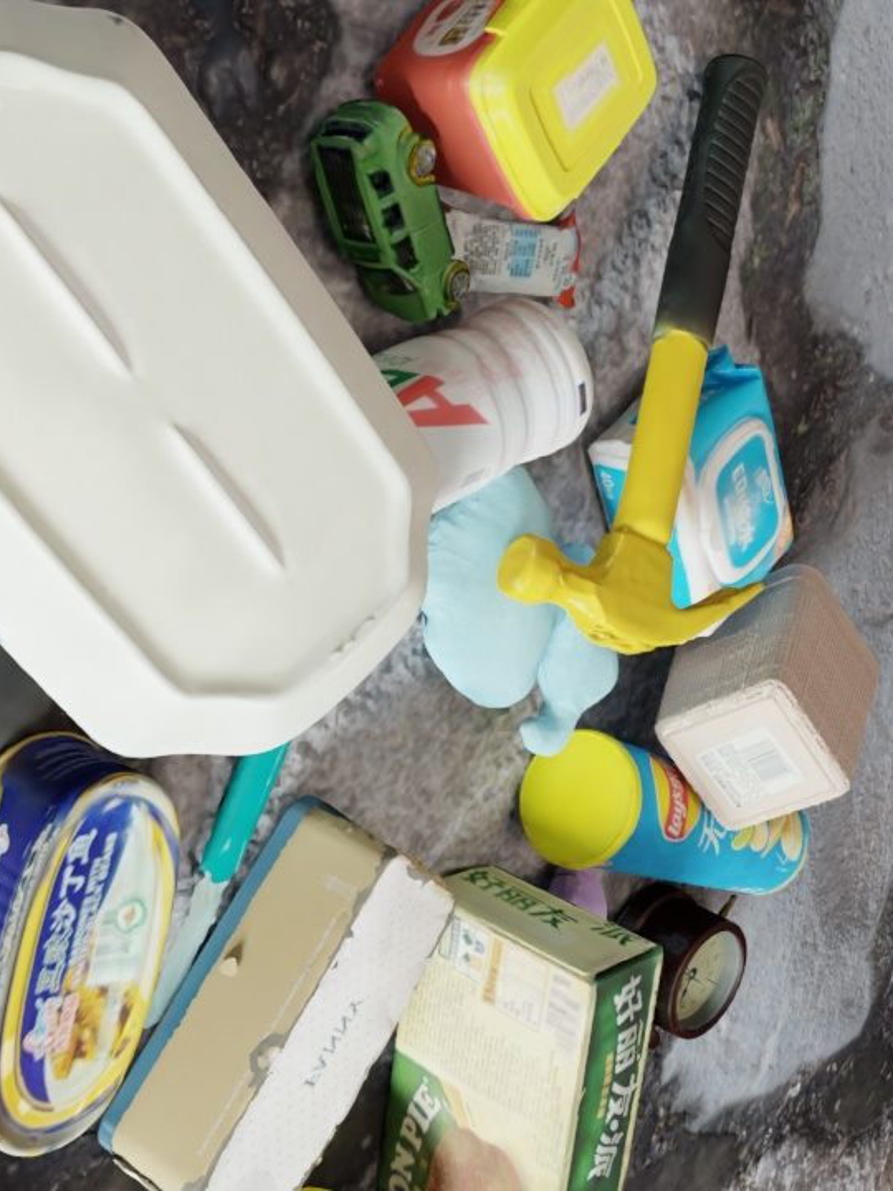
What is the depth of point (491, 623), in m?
0.68
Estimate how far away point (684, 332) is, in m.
0.69
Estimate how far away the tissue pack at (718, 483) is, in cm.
79.3
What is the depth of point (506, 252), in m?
0.65
